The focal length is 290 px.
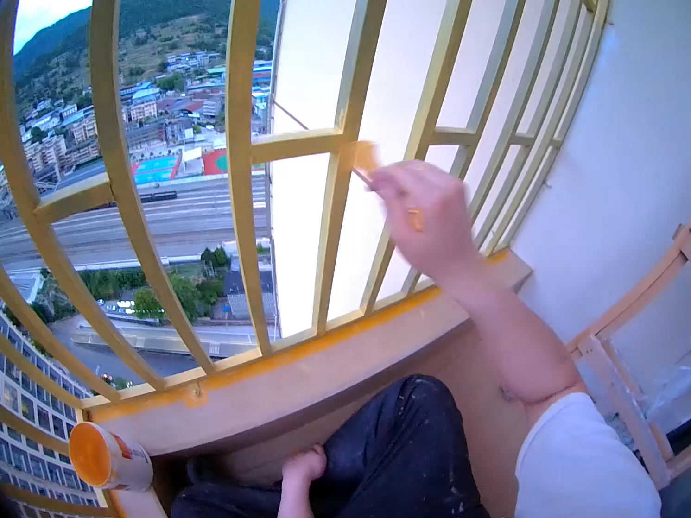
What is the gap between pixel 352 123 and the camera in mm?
282

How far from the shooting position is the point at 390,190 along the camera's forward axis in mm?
238

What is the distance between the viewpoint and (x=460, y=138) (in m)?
0.399

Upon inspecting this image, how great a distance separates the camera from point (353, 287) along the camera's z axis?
38.23 inches

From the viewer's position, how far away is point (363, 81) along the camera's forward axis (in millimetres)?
251

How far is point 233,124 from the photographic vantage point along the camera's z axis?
221 mm

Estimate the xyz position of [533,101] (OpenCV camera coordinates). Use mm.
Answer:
(398, -334, 442)

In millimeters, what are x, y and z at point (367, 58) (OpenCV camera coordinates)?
(19, -198, 233)

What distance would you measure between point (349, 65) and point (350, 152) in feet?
0.331

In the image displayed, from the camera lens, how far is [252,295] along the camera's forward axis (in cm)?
39.6

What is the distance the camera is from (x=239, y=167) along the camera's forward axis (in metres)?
0.254

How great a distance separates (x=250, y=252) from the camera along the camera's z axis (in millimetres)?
335

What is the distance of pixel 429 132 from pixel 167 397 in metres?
0.657

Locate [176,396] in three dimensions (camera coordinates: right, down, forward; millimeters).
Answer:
(-338, 275, 447)
